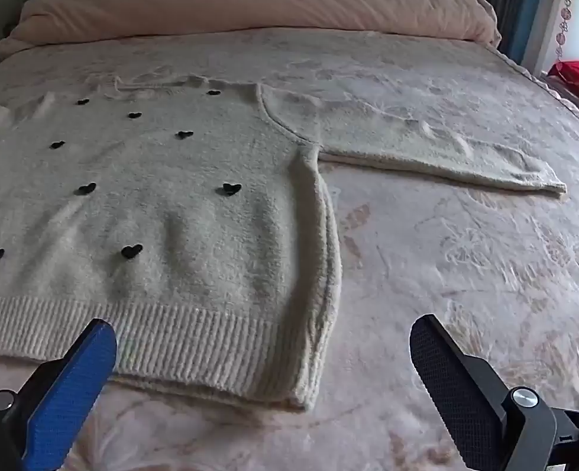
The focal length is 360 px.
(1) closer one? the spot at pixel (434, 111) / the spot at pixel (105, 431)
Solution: the spot at pixel (105, 431)
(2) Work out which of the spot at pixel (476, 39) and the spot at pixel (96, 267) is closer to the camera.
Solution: the spot at pixel (96, 267)
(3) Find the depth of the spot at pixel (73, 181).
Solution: Somewhere near 0.364 m.
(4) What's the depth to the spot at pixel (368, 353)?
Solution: That's 0.268 m.
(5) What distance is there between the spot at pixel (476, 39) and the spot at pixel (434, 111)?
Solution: ~0.974 m
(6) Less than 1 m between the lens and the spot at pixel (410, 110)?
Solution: yep
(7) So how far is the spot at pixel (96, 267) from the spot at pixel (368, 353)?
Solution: ~0.236 m
